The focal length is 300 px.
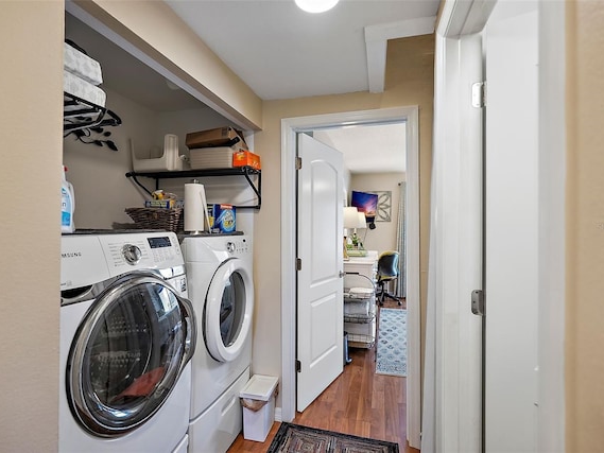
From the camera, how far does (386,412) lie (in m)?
2.14

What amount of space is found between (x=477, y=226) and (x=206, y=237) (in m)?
1.23

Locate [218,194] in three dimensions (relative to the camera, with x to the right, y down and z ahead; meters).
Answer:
(-0.61, -0.23, 2.15)

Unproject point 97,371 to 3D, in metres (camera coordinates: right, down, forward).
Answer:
(-0.67, 0.47, 0.95)

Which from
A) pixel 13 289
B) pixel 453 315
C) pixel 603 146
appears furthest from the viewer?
pixel 453 315

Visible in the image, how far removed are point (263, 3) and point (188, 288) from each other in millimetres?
1274

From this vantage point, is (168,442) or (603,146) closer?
(603,146)

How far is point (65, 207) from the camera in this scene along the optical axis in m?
0.95

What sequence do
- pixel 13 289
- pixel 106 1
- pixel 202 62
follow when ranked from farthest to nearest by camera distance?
pixel 202 62, pixel 106 1, pixel 13 289

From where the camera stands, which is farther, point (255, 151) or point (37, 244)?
point (255, 151)

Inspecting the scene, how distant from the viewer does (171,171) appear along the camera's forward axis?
6.52 ft

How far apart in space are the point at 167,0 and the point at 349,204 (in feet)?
16.8

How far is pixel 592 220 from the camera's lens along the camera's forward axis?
318mm

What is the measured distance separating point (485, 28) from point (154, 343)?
174 cm

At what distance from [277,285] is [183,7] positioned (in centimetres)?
160

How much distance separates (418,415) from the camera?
1.80 metres

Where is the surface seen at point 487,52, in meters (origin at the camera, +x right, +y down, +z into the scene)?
(0.66, -0.62, 1.08)

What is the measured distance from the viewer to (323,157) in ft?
7.80

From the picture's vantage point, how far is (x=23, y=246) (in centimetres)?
56

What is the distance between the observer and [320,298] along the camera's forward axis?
91.4 inches

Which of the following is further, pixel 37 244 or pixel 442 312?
pixel 442 312

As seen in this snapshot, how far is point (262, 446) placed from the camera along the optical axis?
1.79 metres

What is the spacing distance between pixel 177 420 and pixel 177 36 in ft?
5.37
